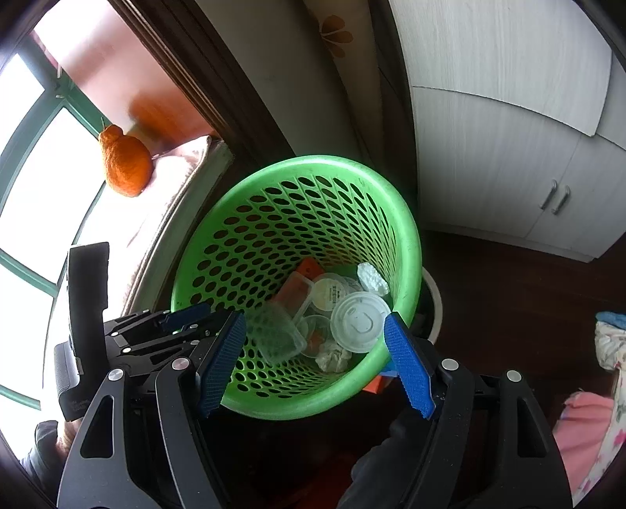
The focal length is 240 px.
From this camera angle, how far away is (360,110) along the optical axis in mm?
519

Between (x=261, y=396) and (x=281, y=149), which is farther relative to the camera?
(x=281, y=149)

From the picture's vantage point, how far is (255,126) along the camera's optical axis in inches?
12.33

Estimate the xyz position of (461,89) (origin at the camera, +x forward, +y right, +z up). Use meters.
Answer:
(0.269, 0.236, 0.264)

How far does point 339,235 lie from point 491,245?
57.7cm

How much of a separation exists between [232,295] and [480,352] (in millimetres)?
626

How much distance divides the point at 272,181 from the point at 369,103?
0.381 metres

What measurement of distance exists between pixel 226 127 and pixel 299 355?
360mm

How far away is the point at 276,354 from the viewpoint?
32.9 centimetres

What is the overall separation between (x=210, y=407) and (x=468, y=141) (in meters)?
0.518

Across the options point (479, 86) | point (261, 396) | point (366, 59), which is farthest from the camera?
point (366, 59)

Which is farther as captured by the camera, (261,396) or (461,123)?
(461,123)

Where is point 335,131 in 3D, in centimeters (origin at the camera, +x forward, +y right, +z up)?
(54.0, 5.1, 29.7)

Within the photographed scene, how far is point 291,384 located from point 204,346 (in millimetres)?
196

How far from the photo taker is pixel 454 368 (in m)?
0.065

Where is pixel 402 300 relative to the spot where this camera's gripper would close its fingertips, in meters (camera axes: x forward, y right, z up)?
(0.024, 0.057, 0.005)

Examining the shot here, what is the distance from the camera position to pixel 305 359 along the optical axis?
1.199 ft

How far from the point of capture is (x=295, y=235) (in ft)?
1.204

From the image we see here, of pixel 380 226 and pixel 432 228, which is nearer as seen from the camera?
pixel 380 226

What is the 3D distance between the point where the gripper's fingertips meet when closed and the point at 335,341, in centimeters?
24.6

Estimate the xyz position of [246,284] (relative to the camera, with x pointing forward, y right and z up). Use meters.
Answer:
(0.353, -0.104, -0.048)

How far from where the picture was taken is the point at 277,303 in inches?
14.85

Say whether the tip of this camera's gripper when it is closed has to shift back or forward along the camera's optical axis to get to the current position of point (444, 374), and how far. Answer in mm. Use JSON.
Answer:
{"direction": "back", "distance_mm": 65}

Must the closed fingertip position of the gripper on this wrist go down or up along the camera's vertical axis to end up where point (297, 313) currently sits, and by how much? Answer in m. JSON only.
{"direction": "down", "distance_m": 0.058}

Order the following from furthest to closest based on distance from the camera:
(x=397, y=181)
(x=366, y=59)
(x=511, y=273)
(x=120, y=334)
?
(x=397, y=181)
(x=511, y=273)
(x=366, y=59)
(x=120, y=334)

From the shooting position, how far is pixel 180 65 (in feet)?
0.600

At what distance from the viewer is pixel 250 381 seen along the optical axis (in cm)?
22.2
